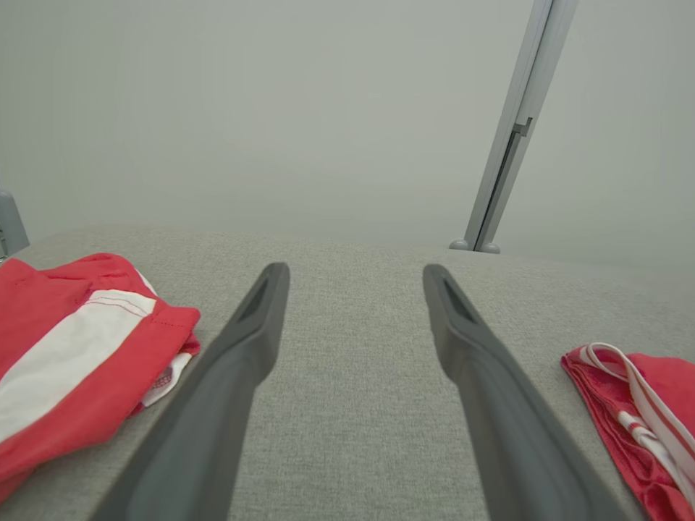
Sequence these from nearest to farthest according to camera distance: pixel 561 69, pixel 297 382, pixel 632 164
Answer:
pixel 297 382 < pixel 561 69 < pixel 632 164

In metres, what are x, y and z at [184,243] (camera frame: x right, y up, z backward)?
(-0.179, 0.019, -0.396)

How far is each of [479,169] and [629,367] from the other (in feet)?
1.716

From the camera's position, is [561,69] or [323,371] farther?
[561,69]

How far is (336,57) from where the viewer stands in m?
0.585

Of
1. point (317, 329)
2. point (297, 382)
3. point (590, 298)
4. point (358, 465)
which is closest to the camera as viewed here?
point (358, 465)

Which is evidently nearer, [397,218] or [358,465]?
[358,465]

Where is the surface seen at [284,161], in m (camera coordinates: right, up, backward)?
(-0.122, 0.192, -0.682)

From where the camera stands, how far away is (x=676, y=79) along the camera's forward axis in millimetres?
561

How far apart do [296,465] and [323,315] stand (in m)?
0.124

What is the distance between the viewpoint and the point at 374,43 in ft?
1.875

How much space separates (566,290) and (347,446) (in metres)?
0.301

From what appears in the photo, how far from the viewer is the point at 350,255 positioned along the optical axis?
15.84 inches

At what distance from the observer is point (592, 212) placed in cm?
70.3

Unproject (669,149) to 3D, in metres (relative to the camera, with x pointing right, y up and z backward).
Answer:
(0.620, 0.214, -0.625)

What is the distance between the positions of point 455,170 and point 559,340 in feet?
1.492

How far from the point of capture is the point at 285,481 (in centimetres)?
18.7

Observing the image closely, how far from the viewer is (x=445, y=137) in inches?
25.31

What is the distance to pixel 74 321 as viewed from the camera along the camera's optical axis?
0.222m

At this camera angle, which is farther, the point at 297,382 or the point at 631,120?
the point at 631,120

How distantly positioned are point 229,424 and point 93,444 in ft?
0.541

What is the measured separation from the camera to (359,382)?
0.242m

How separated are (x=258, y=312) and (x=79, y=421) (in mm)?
160
